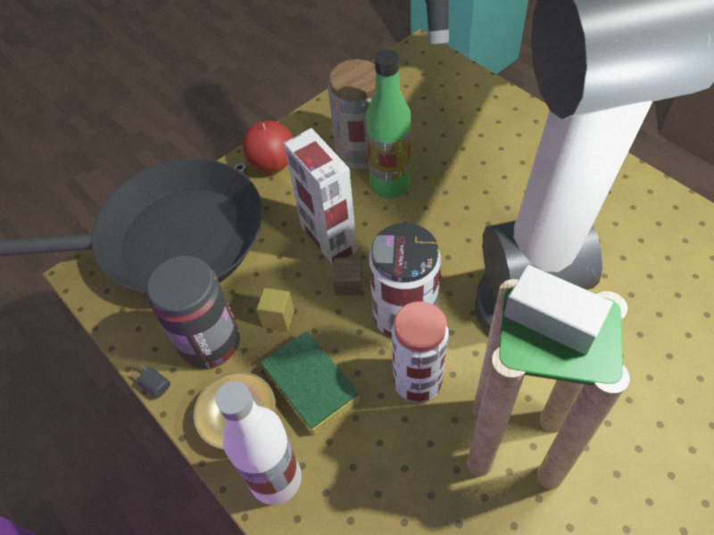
Between the jar near (419, 350) and the box near (322, 194), the object deeper in the scene is the box.
The front-to-back separation from the point at (261, 157) back to the point at (188, 76) is one thousand one hundred seventy-nine millimetres.
Depth comparison of the bottle near (257, 445) and the point at (424, 270): the farther is the point at (424, 270).
The estimated distance from the bottle near (257, 445) to the jar near (419, 350) is one hundred ninety millimetres.
The range from the camera to the point at (112, 516) is one thousand three hundred seventy-three millimetres.
Judging by eye, the point at (122, 0) is two thousand four hundred sixteen millimetres from the camera.
Of the point at (208, 271) and the point at (136, 512), the one in front from the camera's view is the point at (208, 271).
The distance from the point at (208, 271) to the point at (122, 0) is two thousand fifty-one millimetres.
